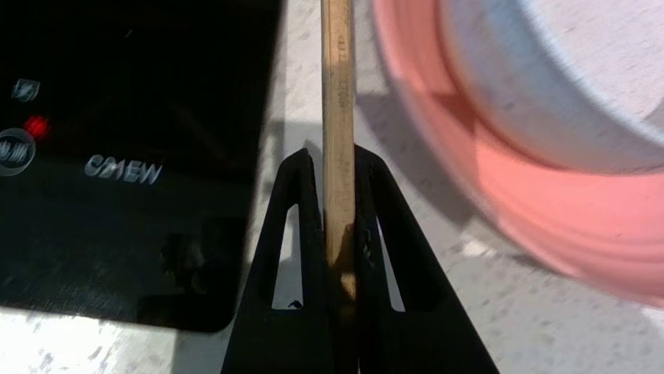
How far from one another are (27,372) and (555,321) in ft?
0.534

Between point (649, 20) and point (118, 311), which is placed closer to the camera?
point (118, 311)

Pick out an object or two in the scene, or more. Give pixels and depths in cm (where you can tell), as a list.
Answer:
- glossy black induction hob (38, 140): 13.2 cm
- small round white bowl (574, 31): 17.8 cm
- single light wooden chopstick (337, 67)

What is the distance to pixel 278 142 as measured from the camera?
0.494 feet

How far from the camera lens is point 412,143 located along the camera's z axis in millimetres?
161

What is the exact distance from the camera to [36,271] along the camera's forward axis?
12.7 cm

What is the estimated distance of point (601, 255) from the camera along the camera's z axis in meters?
0.154

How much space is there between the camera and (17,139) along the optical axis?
0.131 meters

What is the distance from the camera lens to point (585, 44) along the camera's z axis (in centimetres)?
17.8

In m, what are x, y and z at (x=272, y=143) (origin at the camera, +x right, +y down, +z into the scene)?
(-0.020, -0.014, 0.150)

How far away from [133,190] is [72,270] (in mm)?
29

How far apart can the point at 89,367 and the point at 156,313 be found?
2.4 centimetres

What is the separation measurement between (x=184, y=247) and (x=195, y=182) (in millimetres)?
20

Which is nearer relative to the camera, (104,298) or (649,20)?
(104,298)

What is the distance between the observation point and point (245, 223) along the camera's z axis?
5.57 inches

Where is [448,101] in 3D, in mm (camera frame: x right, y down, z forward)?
(36, -27, 155)

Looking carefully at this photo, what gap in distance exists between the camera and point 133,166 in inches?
5.36
